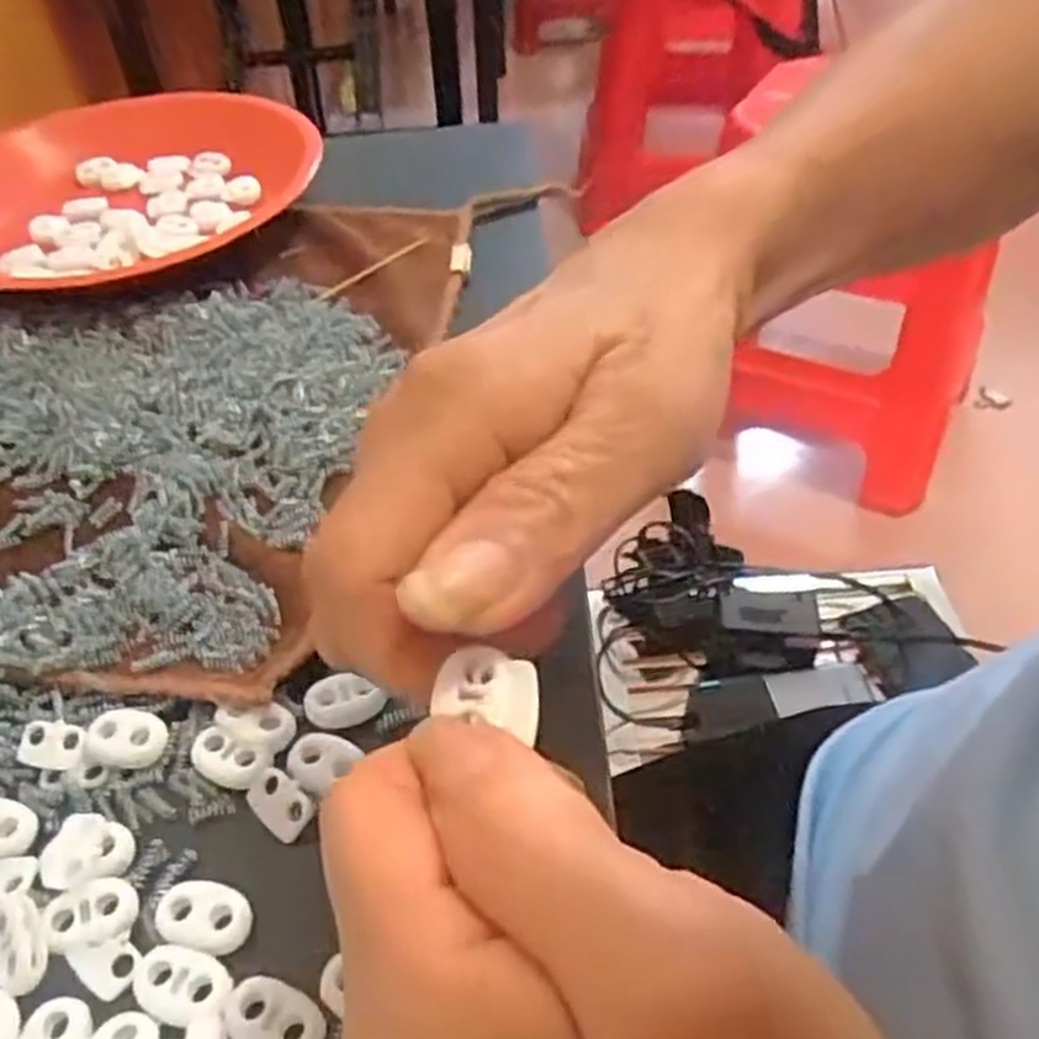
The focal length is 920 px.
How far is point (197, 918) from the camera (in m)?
0.211
